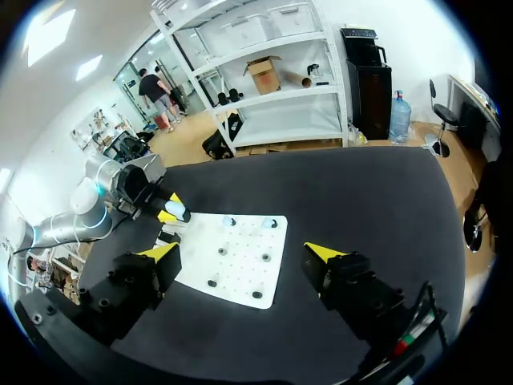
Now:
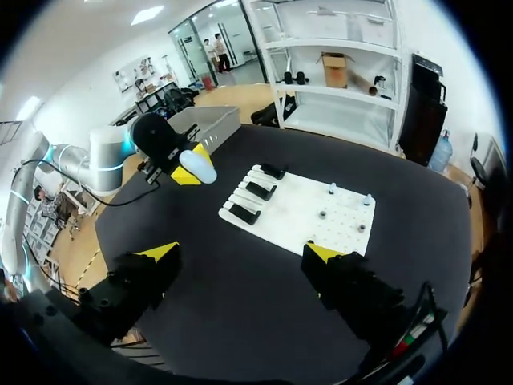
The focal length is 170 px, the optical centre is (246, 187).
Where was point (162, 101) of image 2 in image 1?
[120, 152]
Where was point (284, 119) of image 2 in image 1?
[232, 139]
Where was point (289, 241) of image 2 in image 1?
[198, 281]
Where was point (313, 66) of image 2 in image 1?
[243, 79]
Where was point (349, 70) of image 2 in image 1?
[280, 70]
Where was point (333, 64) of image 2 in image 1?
[260, 70]
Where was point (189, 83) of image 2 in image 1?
[143, 126]
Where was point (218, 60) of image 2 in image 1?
[164, 97]
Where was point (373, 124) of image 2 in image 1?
[320, 114]
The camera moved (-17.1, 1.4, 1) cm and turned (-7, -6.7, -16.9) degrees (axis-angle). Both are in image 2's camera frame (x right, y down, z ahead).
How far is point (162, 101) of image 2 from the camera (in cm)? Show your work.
In image 1: (120, 152)
Lens distortion: too large to triangulate
Estimated depth ≈ 281.7 cm
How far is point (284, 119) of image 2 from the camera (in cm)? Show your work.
In image 1: (232, 139)
Lens distortion: too large to triangulate
Estimated depth ≈ 168.8 cm
